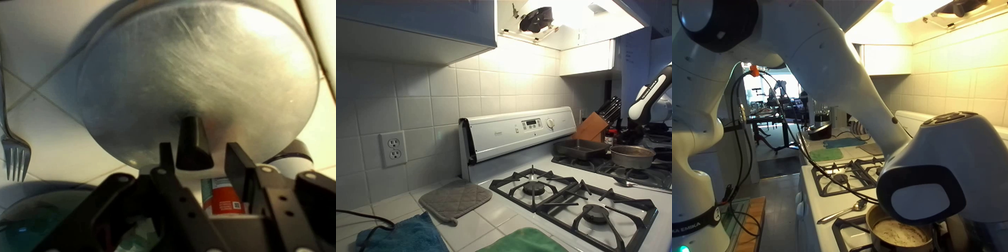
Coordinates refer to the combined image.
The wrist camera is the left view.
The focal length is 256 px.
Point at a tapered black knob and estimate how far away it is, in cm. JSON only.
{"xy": [193, 141], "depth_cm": 14.4}
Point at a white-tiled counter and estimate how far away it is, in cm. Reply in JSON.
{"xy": [58, 140], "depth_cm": 24.0}
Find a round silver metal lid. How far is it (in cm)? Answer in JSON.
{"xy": [201, 77], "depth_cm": 14.0}
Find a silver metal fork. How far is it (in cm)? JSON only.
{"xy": [15, 150], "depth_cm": 24.6}
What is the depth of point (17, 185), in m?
0.308
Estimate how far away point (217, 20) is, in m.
0.117
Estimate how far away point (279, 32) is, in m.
0.119
